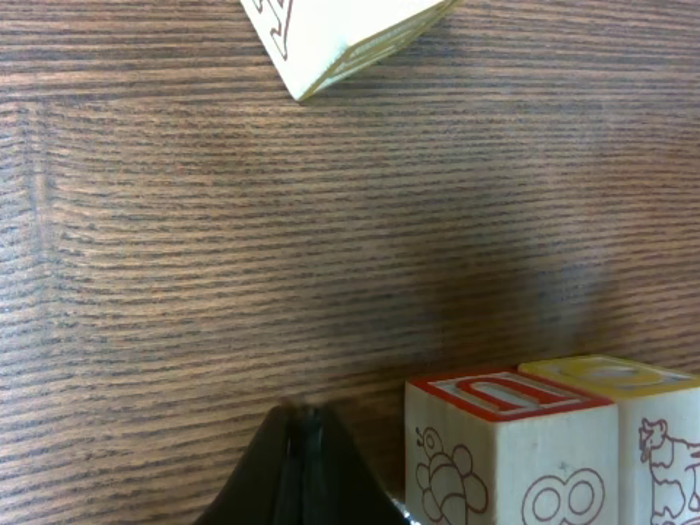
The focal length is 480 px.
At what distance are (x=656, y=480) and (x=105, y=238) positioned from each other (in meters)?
0.12

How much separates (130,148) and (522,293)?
3.81 inches

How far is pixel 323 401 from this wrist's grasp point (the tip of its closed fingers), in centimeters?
0.9

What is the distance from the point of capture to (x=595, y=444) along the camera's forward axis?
0.297 feet

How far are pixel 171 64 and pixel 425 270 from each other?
0.07m

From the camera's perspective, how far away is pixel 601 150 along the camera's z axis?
133mm

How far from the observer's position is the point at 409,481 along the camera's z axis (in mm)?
106

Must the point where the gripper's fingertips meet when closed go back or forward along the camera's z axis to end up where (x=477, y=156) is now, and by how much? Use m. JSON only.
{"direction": "forward", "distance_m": 0.022}

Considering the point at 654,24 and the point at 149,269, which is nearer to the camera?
the point at 149,269

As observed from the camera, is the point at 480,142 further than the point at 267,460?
Yes

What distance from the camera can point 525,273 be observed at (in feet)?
0.40

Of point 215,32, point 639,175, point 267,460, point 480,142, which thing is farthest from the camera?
point 639,175

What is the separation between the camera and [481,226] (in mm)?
118

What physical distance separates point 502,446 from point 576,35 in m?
0.11

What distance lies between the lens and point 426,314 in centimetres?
11.2

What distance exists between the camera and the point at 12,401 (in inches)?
3.10

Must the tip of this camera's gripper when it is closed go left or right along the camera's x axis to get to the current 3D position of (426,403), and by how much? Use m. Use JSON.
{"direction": "right", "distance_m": 0.025}

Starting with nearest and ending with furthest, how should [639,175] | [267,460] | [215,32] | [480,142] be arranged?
1. [267,460]
2. [215,32]
3. [480,142]
4. [639,175]

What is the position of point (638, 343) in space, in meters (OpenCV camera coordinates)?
(0.080, 0.023, 0.140)

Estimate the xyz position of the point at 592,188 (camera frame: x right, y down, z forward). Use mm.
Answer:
(64, -20, 132)

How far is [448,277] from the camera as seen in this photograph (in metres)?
0.11

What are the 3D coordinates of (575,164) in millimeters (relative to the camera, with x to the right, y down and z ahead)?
(58, -26, 129)

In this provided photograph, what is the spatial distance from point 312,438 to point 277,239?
0.135 ft

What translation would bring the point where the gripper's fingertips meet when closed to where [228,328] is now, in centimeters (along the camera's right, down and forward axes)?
(-1.5, -2.1, -0.1)

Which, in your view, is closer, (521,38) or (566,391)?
(566,391)

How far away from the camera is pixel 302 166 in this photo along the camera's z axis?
9.9 cm

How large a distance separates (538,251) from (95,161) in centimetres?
10.4
